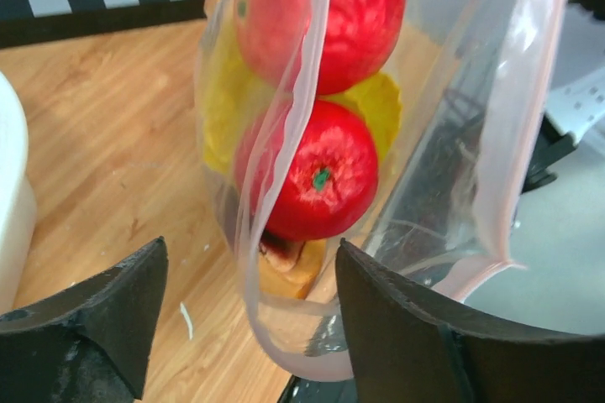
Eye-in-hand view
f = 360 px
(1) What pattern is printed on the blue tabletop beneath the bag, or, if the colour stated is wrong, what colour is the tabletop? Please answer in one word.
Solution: Brown
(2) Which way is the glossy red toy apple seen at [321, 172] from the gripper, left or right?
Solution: right
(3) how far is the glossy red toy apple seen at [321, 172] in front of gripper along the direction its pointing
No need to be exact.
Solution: around 3 centimeters
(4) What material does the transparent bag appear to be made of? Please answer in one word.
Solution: Plastic
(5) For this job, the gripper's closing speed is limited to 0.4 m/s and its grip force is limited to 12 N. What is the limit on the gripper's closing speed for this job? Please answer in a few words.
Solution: 0.4 m/s
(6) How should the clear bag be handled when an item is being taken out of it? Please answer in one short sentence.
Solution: Keep its mouth open and avoid snagging the thin film.
